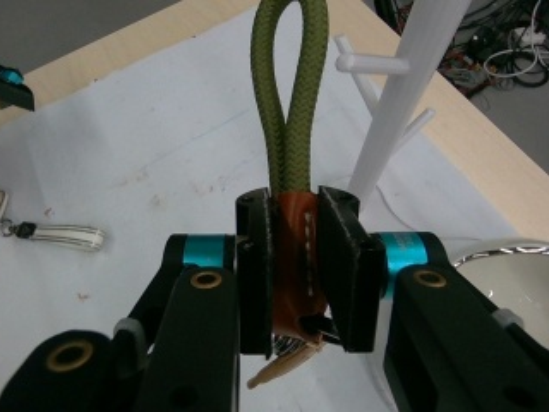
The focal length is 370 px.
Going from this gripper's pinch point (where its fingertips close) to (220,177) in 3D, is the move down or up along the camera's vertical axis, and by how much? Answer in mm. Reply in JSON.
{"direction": "up", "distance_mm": 34}

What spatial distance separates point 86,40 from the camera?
4.456 ft

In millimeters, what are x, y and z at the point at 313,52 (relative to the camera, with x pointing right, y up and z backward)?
(10, 39, -95)

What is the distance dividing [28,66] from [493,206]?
1553mm

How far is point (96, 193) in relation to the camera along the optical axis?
363mm

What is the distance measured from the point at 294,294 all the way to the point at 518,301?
240 mm

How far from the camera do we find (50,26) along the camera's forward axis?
1.39 meters

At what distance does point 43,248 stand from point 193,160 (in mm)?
164

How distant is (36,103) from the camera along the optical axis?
427mm

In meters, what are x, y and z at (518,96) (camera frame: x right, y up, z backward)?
(0.752, 0.336, -1.180)

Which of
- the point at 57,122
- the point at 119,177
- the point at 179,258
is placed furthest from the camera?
the point at 57,122

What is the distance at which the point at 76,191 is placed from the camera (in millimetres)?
364

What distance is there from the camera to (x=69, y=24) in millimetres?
1394

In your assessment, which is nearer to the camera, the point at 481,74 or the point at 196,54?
the point at 196,54

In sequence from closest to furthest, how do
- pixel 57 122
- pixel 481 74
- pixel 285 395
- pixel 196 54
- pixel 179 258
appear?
pixel 179 258 < pixel 285 395 < pixel 57 122 < pixel 196 54 < pixel 481 74

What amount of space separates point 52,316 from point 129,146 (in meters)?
0.18

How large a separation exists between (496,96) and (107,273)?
125.9 centimetres

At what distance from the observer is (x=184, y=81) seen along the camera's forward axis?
417 millimetres

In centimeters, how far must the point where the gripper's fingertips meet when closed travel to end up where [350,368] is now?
22.9

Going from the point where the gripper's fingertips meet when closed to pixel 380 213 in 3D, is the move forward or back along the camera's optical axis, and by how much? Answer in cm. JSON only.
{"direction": "forward", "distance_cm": 22.2}

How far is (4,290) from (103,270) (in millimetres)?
92

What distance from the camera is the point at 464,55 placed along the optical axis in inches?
48.46

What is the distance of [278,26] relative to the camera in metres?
0.45

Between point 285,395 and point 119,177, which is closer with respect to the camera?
point 285,395

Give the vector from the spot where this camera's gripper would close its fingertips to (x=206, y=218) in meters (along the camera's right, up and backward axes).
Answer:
(-0.067, -0.006, -0.237)

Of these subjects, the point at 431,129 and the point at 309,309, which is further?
the point at 431,129

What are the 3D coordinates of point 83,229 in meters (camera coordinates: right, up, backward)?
(-0.171, -0.021, -0.325)
